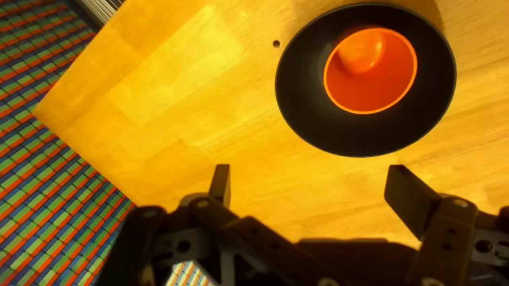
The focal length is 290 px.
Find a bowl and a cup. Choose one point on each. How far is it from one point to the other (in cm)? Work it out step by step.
Bowl: pixel (358, 137), depth: about 36.8 cm
Cup: pixel (370, 75), depth: about 33.5 cm
Offset in the image plane: about 7.0 cm
Depth offset = 36.8 - 33.5 = 3.3 cm
Total distance = sqrt(offset in the image plane^2 + depth offset^2) = sqrt(7.0^2 + 3.3^2) = 7.7 cm
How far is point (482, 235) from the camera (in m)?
0.11
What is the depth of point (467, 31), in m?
0.29
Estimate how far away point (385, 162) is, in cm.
42.2
